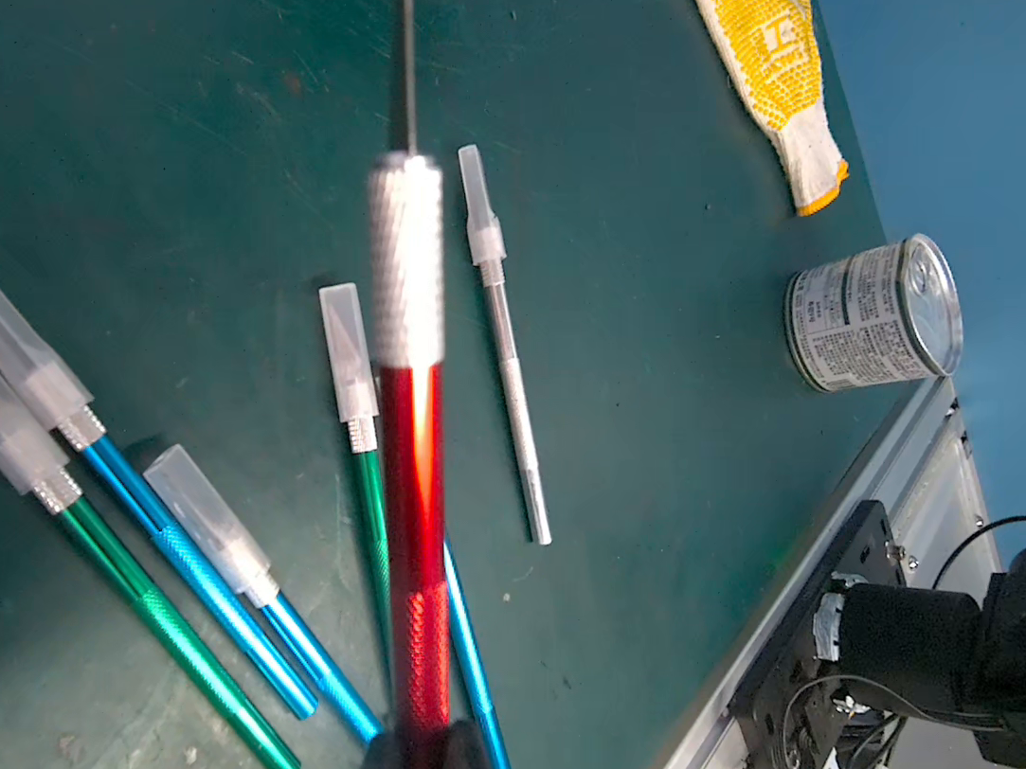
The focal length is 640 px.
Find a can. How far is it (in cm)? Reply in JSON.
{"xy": [873, 309], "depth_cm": 34.0}
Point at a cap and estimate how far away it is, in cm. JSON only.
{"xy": [33, 367], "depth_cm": 14.6}
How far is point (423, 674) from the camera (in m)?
0.083
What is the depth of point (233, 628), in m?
0.169
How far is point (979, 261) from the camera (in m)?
0.473
